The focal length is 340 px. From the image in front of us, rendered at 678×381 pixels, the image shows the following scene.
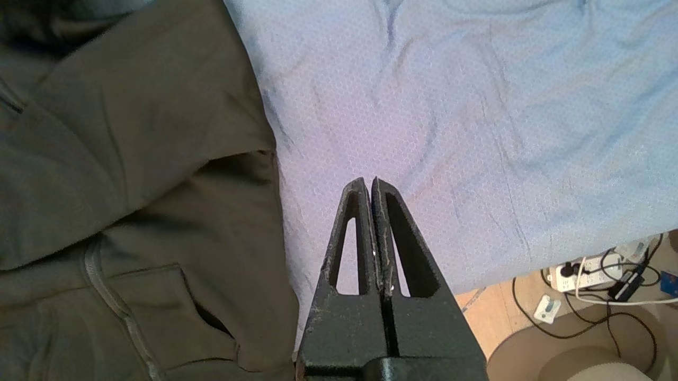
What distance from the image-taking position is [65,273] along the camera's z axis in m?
0.435

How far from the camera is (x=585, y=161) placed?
46.4cm

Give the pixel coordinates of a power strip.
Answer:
[590, 265]

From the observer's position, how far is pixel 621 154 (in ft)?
1.522
